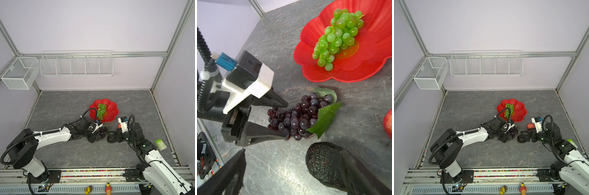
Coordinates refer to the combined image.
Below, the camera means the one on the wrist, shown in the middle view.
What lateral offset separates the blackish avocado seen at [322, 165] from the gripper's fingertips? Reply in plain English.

The lateral shift required before the jaws line up with the blackish avocado seen at [322, 165] is 4.5 cm to the right.

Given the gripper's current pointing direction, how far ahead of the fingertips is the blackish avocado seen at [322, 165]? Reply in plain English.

The along-axis distance from the fingertips to the blackish avocado seen at [322, 165] works out to 3.5 cm.

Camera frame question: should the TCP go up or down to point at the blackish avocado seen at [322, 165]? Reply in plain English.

In the camera picture, the vertical way to aim at the blackish avocado seen at [322, 165] is down.

